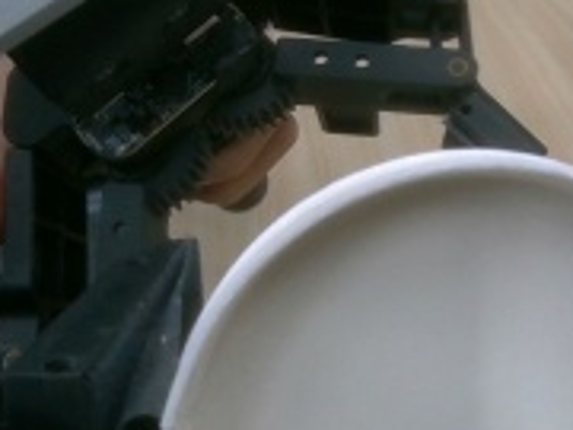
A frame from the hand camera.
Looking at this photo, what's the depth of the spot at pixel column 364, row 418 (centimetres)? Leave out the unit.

7.3

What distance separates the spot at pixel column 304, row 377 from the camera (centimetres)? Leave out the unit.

7.3

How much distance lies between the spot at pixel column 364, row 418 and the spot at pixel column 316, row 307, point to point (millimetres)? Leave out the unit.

13

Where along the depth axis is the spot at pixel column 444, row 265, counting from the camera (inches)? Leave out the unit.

2.8

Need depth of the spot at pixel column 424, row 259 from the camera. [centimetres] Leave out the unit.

7.1

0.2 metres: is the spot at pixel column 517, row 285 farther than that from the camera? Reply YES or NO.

NO.

